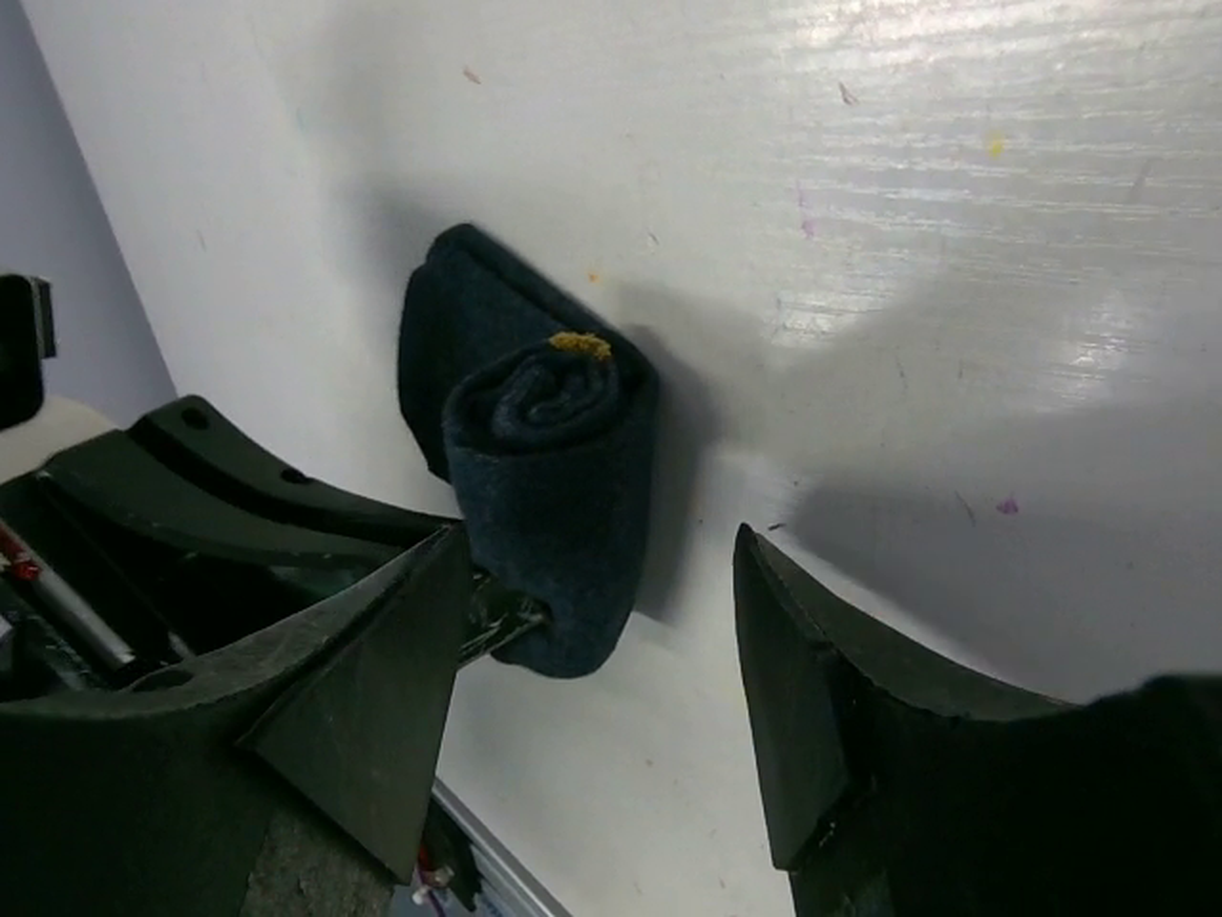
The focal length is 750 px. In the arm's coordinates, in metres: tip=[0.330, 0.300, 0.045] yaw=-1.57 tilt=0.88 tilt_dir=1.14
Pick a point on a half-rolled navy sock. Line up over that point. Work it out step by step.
Half-rolled navy sock: pixel (527, 400)
Spot straight below the gripper: (706, 488)
Error right in the image ≈ -0.028 m
Error up in the image ≈ 0.020 m
Image right, in the arm's axes = (cos(yaw), sin(yaw)) = (cos(-1.57), sin(-1.57)) = (0.001, -1.000)
Image up, in the arm's axes = (-sin(yaw), cos(yaw)) = (1.000, 0.001)
Move = error right × image right + error up × image up = -0.028 × (0.001, -1.000) + 0.020 × (1.000, 0.001) = (0.020, 0.028) m
Goal = tip + move = (0.330, 0.300) + (0.020, 0.028) = (0.350, 0.328) m
Distance to move = √(0.020² + 0.028²) = 0.034 m
Lined up already (within 0.02 m)? 0.034 ≥ 0.02, so no
